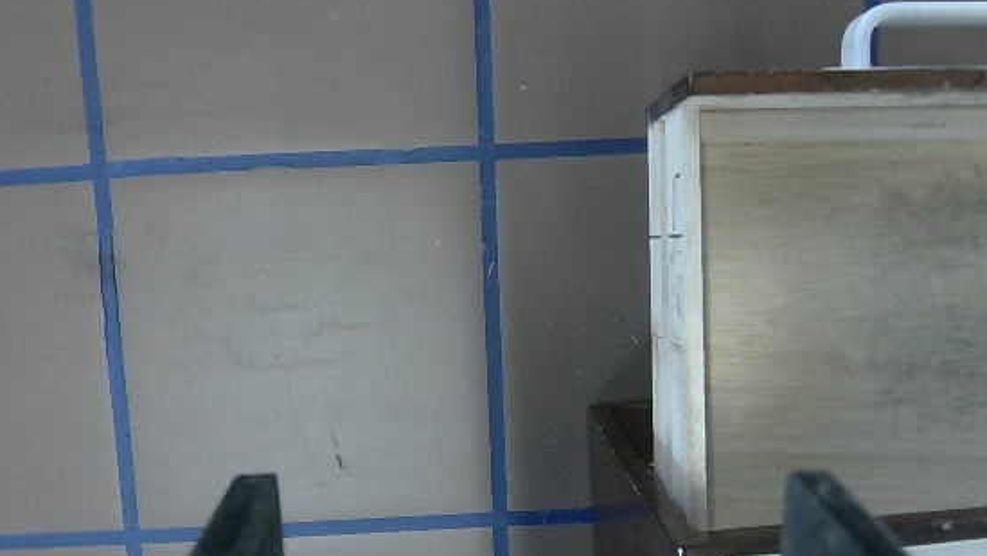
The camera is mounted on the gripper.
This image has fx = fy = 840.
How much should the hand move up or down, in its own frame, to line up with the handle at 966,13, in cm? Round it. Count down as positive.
-11
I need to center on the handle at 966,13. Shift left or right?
right
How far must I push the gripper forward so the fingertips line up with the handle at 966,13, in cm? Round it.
24
